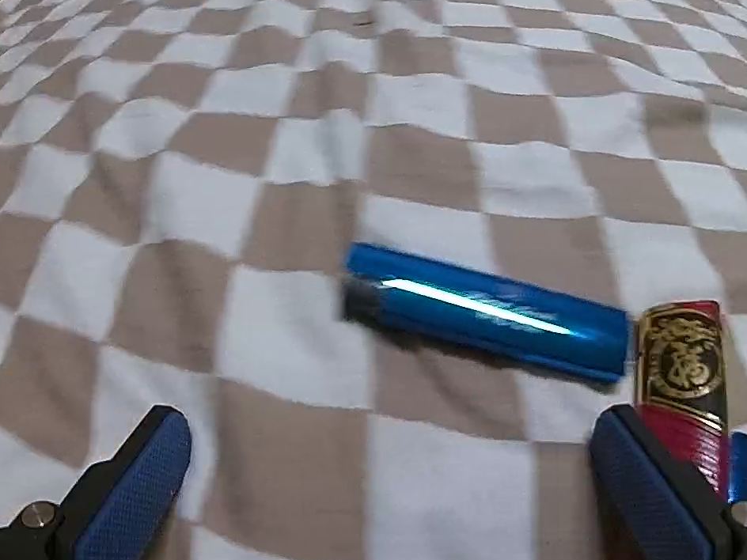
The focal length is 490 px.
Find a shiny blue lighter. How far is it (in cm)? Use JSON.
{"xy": [390, 289], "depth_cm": 12.1}
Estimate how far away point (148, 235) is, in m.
0.14
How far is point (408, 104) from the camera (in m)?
0.18
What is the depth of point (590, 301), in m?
0.12
